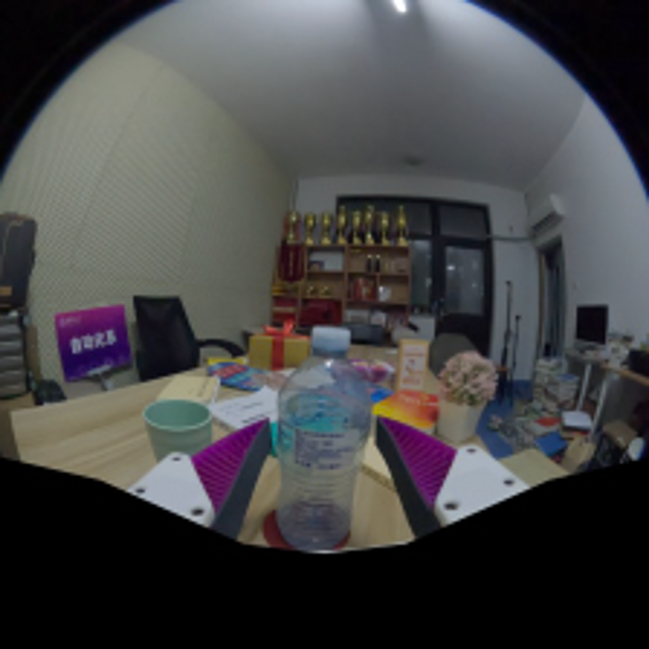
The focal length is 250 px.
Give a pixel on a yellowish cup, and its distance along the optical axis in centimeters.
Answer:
[456,418], 38.8 centimeters

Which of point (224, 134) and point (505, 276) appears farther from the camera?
point (505, 276)

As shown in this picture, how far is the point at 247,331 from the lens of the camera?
288.6cm

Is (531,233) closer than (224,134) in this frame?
No

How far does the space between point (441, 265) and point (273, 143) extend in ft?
9.36

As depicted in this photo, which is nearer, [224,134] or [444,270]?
[224,134]

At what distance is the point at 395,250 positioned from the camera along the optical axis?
3210mm

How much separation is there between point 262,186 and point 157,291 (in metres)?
2.01

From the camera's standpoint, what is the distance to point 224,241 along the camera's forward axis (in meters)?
2.39

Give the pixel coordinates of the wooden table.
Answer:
[102,436]

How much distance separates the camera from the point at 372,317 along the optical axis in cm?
314.5

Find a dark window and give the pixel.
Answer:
(459, 253)

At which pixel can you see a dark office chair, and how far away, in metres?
(163,331), 1.421 metres

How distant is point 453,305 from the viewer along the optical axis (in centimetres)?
321.8

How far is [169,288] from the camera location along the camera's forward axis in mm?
1783

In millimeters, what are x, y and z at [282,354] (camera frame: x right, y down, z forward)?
(-146, 106, 833)

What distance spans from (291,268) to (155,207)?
6.933 feet

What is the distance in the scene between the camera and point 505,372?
2.72 metres

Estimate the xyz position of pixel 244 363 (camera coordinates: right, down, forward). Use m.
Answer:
(-0.290, 0.144, 0.865)

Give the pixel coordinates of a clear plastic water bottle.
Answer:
(323, 441)

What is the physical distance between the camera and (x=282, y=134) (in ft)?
8.19

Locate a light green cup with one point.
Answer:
(181, 424)

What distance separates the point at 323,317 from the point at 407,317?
109.3 cm
